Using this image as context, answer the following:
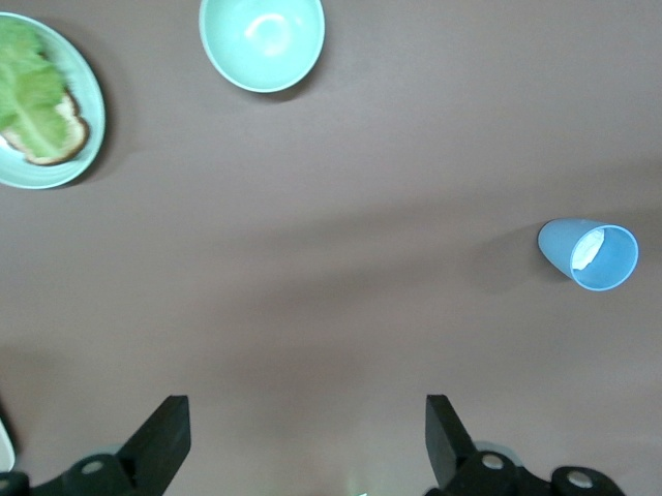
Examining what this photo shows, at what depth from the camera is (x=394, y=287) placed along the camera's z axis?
56.8 cm

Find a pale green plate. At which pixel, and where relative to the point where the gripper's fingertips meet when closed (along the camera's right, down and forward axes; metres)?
(88, 98), offset (-0.293, -0.252, 0.325)

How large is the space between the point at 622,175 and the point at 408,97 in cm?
30.5

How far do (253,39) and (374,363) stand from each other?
46.5cm

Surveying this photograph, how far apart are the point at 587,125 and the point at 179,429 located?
574 mm

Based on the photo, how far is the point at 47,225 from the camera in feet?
1.773

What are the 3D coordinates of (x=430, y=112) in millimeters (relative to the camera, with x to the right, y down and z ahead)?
(122, -177, 503)

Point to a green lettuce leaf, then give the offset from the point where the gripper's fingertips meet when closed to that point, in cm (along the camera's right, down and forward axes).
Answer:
[32, 78], offset (-33.9, -26.4, 29.6)

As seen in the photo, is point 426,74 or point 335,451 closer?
point 426,74

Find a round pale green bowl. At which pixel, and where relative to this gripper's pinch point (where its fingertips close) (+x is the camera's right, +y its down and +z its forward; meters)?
(262, 39), offset (-0.075, -0.315, 0.309)

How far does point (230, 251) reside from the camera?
0.552 metres

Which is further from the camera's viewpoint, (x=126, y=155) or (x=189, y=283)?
(x=189, y=283)

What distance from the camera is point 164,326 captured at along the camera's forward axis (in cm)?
58.2

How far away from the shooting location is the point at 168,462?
0.131 m

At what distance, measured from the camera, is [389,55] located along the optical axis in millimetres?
485

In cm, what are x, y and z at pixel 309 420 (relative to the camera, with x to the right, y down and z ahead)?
(-3.8, 26.4, 62.9)

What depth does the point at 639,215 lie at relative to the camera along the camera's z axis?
1.779ft

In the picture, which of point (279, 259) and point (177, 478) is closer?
point (279, 259)

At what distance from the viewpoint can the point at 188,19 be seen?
47.3cm

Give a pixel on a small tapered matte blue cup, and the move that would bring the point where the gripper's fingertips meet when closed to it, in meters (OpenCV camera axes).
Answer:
[588,254], offset (0.339, -0.059, 0.351)

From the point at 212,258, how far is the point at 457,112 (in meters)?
0.377
